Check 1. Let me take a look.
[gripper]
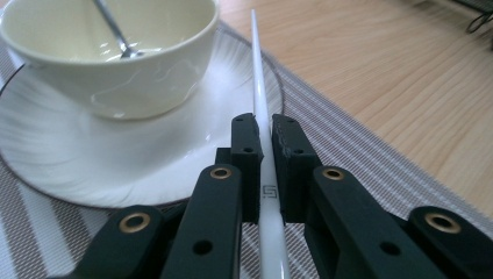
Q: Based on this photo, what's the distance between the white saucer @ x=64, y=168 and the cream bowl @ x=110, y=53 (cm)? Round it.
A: 10 centimeters.
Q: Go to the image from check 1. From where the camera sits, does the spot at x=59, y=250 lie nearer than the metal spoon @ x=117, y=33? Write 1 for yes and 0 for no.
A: 1
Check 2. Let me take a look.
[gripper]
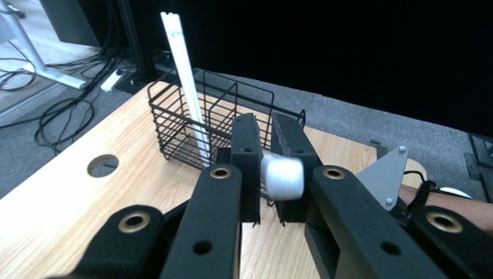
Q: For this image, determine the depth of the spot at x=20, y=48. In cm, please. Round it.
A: 181 centimeters.
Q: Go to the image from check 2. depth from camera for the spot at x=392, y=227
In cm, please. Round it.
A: 6 centimeters.
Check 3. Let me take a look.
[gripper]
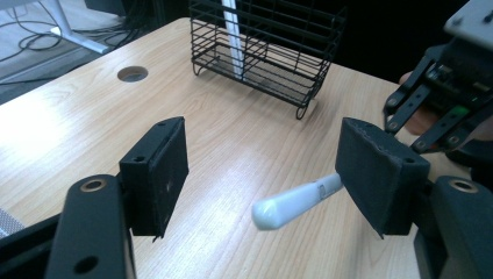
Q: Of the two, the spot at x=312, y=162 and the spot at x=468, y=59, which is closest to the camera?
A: The spot at x=468, y=59.
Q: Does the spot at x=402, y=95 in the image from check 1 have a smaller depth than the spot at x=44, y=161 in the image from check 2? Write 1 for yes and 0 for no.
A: 1
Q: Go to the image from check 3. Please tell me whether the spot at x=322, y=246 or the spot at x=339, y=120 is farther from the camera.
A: The spot at x=339, y=120.
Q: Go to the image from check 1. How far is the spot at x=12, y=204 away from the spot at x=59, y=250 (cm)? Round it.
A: 4 centimeters.
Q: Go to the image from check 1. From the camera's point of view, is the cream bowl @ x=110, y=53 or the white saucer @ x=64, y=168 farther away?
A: The cream bowl.
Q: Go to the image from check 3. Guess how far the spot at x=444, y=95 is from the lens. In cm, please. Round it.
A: 21 centimeters.
